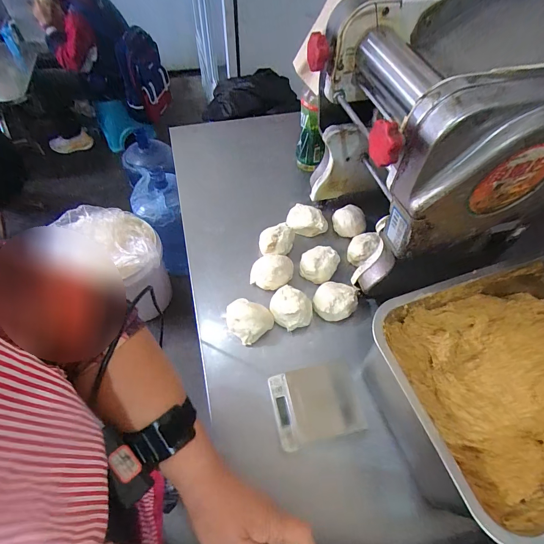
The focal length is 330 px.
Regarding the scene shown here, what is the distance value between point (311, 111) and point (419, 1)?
0.858 feet

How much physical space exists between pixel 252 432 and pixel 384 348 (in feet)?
0.767

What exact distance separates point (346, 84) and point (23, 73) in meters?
1.994

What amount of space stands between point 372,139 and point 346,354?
0.329 m

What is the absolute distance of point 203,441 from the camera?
32.8 cm

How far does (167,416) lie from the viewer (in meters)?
0.317

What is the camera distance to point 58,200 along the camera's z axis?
172.4cm

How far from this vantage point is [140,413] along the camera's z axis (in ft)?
1.047

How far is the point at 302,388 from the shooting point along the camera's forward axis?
490 mm

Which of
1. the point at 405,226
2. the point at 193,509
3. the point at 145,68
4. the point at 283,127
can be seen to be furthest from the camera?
the point at 145,68

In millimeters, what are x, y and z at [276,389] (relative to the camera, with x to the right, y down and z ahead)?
(7, 177, 494)

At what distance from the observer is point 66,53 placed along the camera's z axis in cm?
155.2

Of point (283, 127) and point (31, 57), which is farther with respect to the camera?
point (31, 57)

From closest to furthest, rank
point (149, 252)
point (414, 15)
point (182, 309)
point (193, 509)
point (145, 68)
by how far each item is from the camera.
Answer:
point (193, 509)
point (414, 15)
point (149, 252)
point (182, 309)
point (145, 68)

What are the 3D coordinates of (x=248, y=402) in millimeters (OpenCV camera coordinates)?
(-36, 197, 495)

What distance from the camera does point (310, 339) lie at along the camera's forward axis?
0.553 metres

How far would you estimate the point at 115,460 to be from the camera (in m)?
0.290

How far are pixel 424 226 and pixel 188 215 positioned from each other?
2.863 feet

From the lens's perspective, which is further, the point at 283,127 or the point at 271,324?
the point at 283,127

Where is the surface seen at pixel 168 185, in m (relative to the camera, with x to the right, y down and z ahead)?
(-0.402, -0.336, 1.270)

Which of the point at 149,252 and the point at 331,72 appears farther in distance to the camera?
the point at 149,252

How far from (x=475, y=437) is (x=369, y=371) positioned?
5.97 inches

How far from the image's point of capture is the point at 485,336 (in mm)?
470
